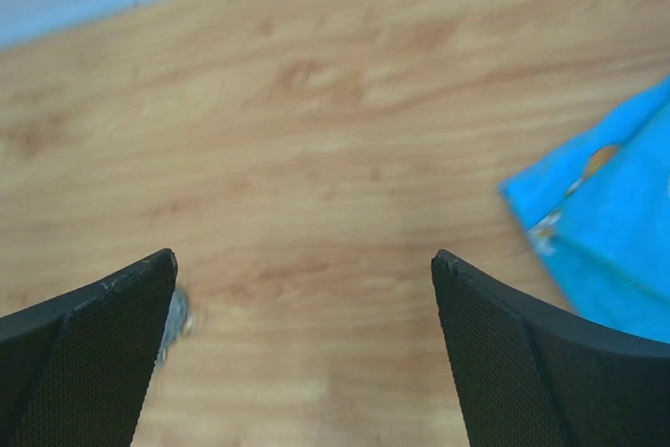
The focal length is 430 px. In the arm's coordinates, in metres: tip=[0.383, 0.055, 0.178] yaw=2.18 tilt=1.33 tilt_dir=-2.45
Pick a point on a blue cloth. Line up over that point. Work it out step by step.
Blue cloth: pixel (627, 204)
Spot straight below the gripper: (383, 333)
Error right in the picture ≈ 0.151 m
Error up in the picture ≈ 0.061 m
Picture right, in the arm's axes = (cos(yaw), sin(yaw)) = (cos(2.18), sin(2.18)) = (-0.572, 0.820)
Picture up, in the arm's axes = (-sin(yaw), cos(yaw)) = (-0.820, -0.572)
Move = error right · picture right + error up · picture up = 0.151 · (-0.572, 0.820) + 0.061 · (-0.820, -0.572) = (-0.136, 0.089) m
Goal = tip + move = (0.383, 0.055) + (-0.136, 0.089) = (0.247, 0.144) m
Distance to move = √((-0.136)² + 0.089²) = 0.163 m
Already lined up (within 0.02 m)? 0.163 ≥ 0.02, so no
